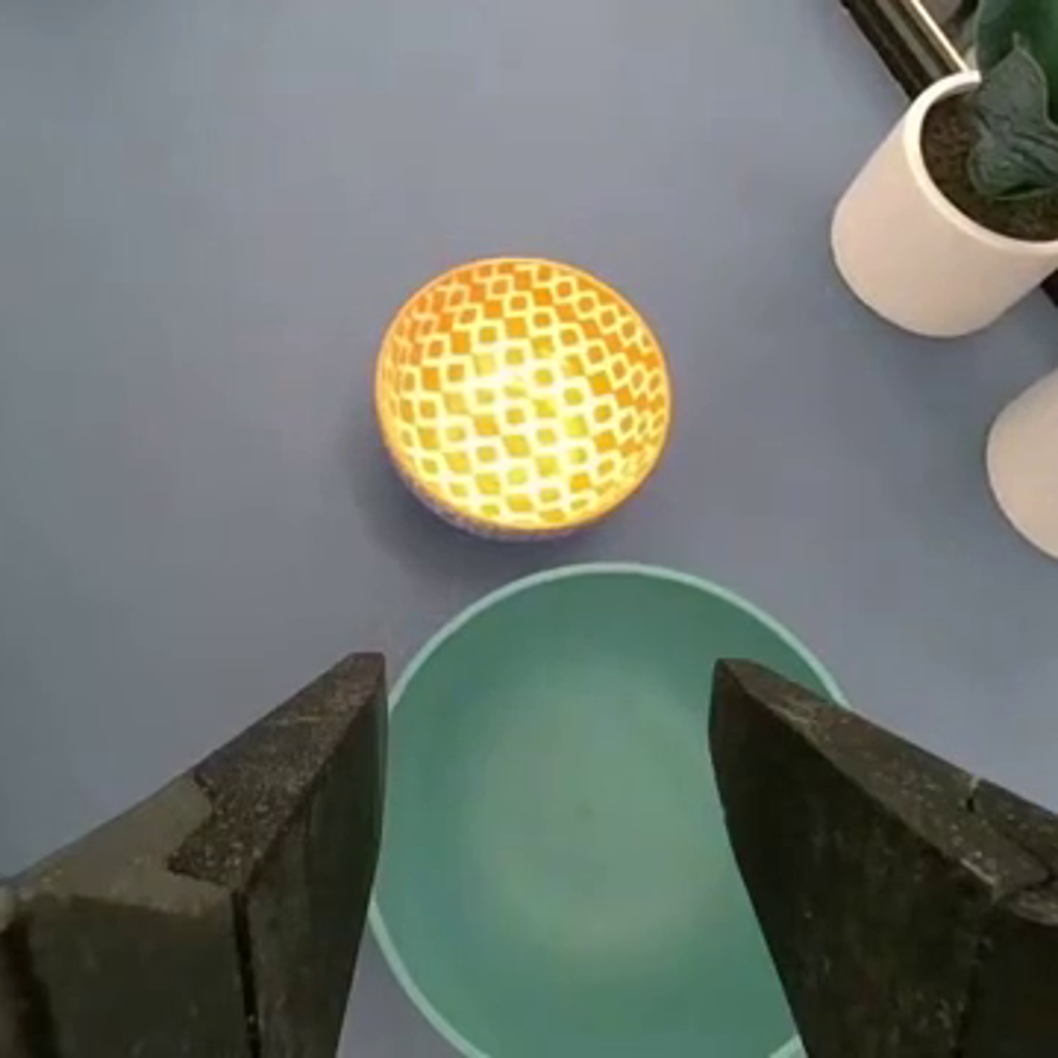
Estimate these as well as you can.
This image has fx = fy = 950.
The estimated width of the yellow-orange patterned bowl seen at (521,377) is 119mm.
Looking through the camera, the green bowl seen at (565,930) is about 316mm away.
Judging by eye, the yellow-orange patterned bowl seen at (521,377) is 390mm from the camera.
